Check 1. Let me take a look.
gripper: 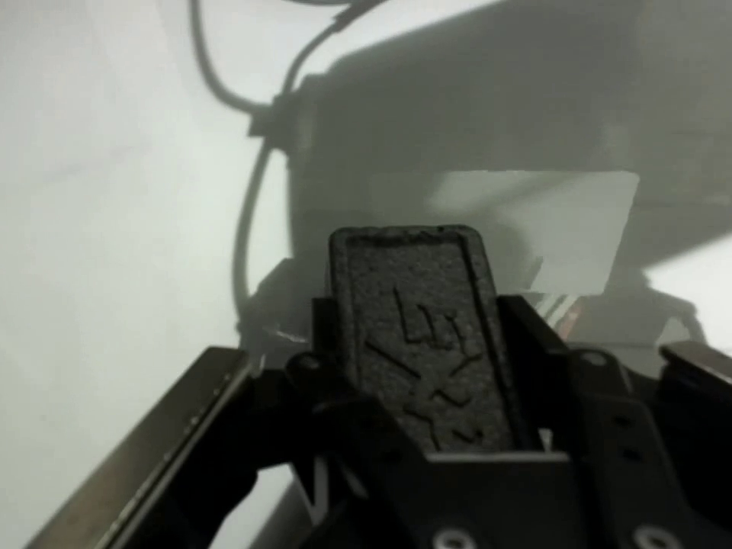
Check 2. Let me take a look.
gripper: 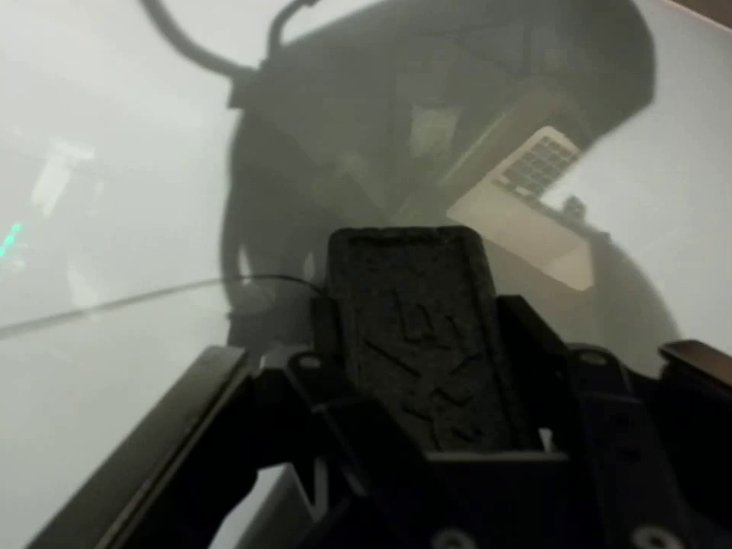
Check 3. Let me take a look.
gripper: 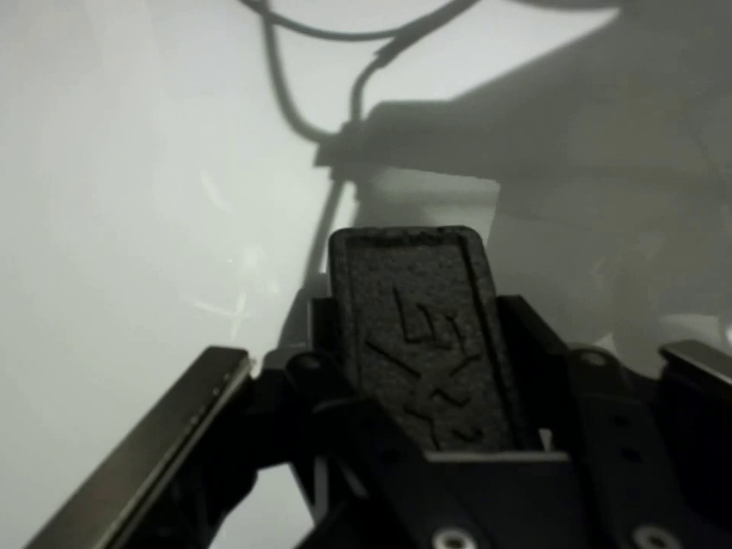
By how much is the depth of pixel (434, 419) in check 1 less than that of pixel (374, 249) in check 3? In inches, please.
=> 1.2
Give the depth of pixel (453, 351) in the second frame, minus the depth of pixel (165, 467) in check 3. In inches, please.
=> 2.6
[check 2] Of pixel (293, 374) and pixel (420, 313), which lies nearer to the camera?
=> pixel (293, 374)
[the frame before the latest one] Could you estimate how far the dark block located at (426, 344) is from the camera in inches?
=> 6.0
